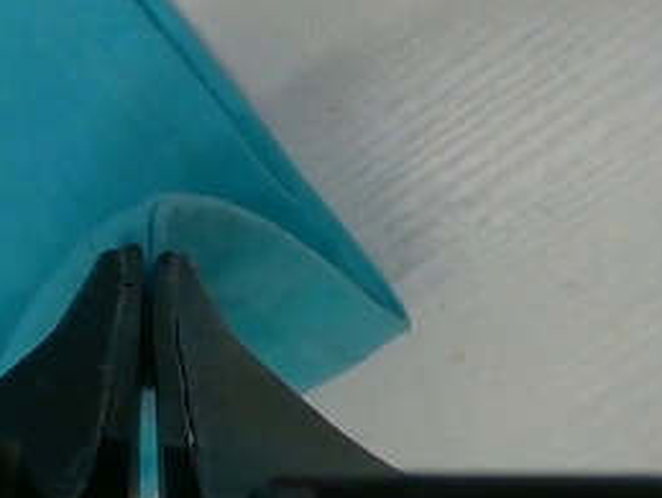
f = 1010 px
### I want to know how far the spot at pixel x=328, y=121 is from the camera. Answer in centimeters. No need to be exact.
The depth is 21 cm.

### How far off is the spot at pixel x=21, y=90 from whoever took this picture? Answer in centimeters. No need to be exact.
It's about 20 cm away.

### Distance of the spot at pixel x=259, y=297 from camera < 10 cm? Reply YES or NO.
NO

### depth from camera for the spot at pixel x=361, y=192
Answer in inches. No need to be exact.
8 in from the camera.

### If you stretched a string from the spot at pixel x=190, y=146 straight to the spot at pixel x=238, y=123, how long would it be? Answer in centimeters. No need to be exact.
Estimated: 1 cm.

